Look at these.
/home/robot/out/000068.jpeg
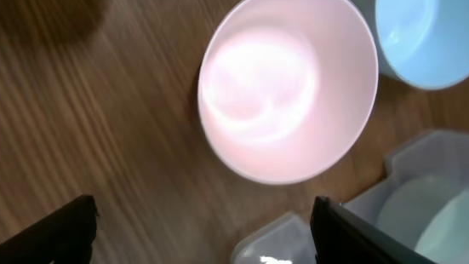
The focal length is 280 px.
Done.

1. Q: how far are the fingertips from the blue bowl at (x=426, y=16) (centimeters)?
Around 26.0 cm, I'd say.
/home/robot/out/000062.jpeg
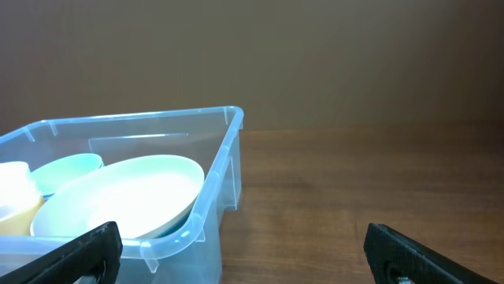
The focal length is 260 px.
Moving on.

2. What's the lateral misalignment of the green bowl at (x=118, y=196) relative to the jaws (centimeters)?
It's 20.0 cm to the left.
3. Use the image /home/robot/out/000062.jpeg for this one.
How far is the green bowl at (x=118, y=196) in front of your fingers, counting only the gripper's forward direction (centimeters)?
Around 24.1 cm forward.
